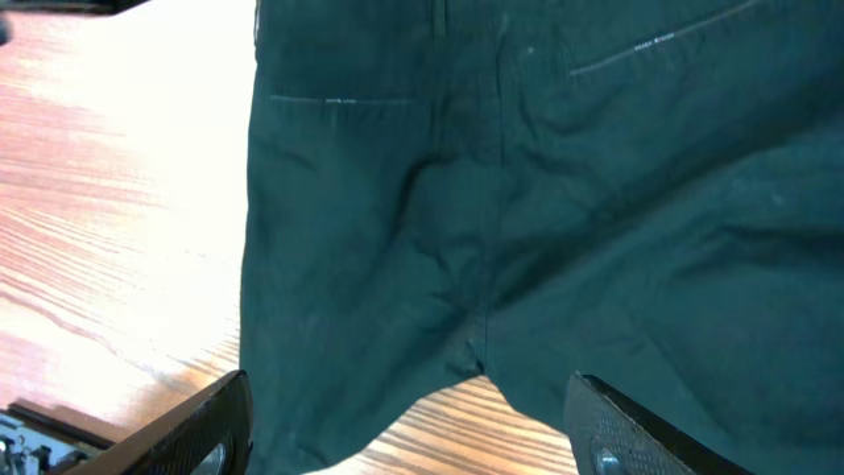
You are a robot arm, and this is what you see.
Please tell me the depth of the fabric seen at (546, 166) as seen from the camera. Report lengths in cm. Leave out the unit. Answer: 31.4
Sideways move to line up with the fabric, please. Report lengths in cm. Leave out the unit. Use signs: + is right. Answer: +9.3
